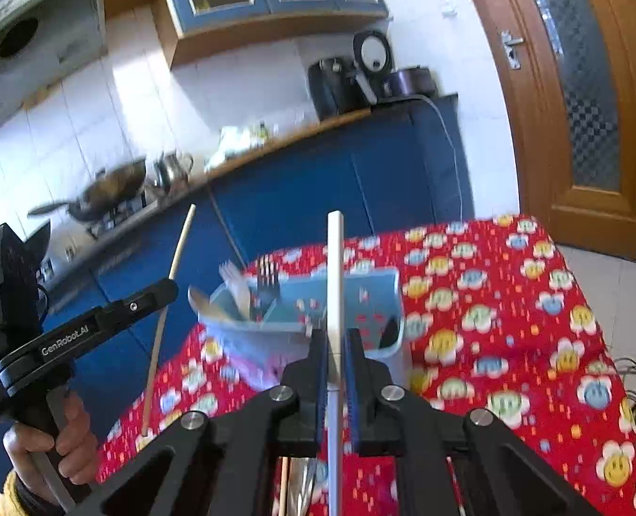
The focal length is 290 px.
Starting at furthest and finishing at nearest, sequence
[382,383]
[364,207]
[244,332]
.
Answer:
[364,207] > [244,332] > [382,383]

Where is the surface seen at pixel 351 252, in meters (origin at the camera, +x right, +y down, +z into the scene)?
(0.059, -0.010, 0.510)

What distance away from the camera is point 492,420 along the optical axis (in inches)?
2.27

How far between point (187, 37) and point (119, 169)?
1.714 feet

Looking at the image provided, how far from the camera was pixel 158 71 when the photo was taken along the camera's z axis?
2.996 ft

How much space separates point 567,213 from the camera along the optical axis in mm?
952

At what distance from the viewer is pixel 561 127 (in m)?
0.80

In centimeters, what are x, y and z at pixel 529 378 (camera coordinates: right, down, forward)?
(19.1, 10.9, 19.4)

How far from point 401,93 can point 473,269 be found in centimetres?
115.0

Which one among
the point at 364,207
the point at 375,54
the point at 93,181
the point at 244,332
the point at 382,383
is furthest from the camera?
the point at 375,54

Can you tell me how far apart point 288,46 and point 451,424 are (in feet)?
5.26

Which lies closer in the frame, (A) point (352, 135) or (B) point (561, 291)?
(B) point (561, 291)

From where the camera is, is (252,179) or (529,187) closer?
(252,179)

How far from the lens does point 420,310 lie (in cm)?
32.0

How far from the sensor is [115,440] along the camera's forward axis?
269mm

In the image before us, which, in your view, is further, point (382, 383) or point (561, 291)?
point (561, 291)

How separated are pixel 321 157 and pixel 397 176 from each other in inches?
14.10

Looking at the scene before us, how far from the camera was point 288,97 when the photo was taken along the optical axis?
1.26 metres

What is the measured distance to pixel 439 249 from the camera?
1.364 feet

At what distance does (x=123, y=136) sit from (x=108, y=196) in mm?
428

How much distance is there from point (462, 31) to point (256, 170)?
1.18 meters

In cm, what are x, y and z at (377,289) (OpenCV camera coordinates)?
(5.1, 2.7, 24.4)

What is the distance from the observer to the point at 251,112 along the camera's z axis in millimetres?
1190
